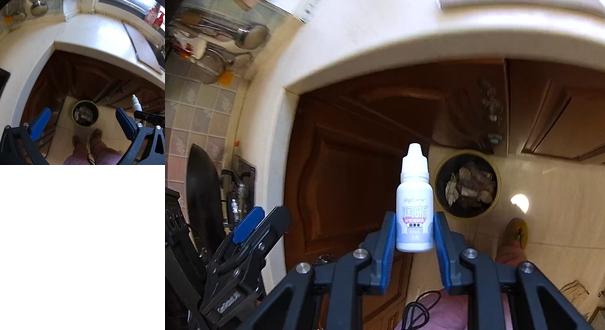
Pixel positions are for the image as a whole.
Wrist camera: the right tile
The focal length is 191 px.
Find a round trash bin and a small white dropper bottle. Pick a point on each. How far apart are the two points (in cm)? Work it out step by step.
Round trash bin: pixel (466, 185), depth ≈ 73.4 cm
Small white dropper bottle: pixel (414, 202), depth ≈ 11.7 cm
Gap across the image ≈ 21.4 cm
Depth gap = 73.4 - 11.7 = 61.7 cm
Straight-line distance = √(gap across the image² + depth gap²) = √(21.4² + 61.7²) = 65.3 cm
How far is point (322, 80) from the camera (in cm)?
23.3
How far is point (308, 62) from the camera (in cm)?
22.8
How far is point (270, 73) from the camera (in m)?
0.347
